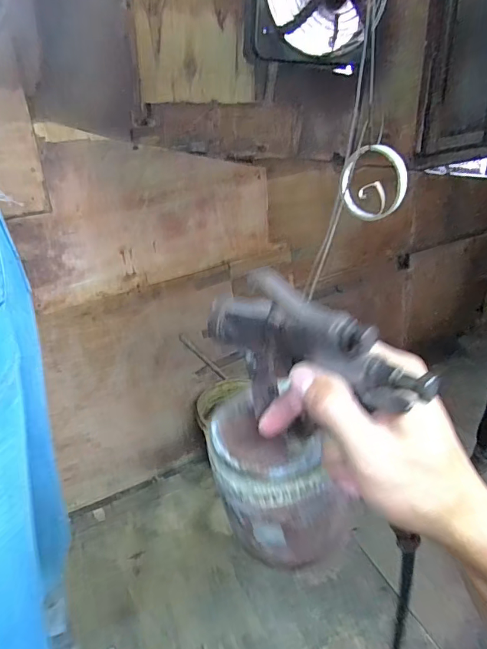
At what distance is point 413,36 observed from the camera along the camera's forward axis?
1.771 m

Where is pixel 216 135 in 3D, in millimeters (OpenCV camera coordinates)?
(-95, -671, 1597)

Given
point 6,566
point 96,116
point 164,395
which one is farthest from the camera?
point 164,395

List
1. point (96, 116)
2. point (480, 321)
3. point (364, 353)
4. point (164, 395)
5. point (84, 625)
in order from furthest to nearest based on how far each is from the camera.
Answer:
point (480, 321) → point (164, 395) → point (84, 625) → point (96, 116) → point (364, 353)

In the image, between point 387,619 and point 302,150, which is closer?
point 387,619

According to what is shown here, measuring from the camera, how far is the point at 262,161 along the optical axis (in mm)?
1706

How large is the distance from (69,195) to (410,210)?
1.555 meters

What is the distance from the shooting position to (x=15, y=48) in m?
1.241

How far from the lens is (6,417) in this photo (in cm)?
28.1

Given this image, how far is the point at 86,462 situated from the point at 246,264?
1.075 metres

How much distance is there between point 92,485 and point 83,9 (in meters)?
1.733

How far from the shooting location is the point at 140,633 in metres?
1.515

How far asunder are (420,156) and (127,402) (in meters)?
1.717

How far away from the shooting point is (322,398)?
0.229m

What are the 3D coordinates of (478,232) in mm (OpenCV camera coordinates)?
(1184, -462, 2276)

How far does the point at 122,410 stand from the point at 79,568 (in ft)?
2.040

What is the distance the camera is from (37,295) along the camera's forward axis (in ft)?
5.032

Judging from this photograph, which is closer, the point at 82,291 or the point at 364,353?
the point at 364,353

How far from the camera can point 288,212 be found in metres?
1.877

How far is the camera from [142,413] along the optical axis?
1965 mm

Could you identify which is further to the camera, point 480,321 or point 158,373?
point 480,321

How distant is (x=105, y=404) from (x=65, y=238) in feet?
2.370

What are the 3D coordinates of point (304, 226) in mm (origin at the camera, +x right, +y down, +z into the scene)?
(262, -421, 1935)
